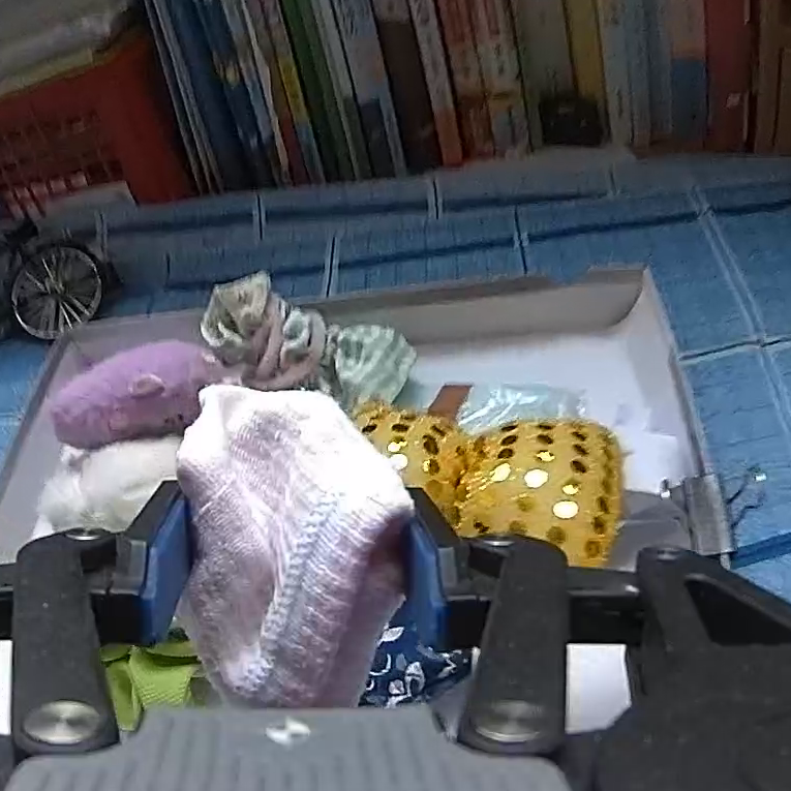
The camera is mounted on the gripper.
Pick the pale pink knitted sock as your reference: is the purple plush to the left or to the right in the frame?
Left.

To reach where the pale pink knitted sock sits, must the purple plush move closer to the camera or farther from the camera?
Closer.

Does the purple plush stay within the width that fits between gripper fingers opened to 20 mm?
No.

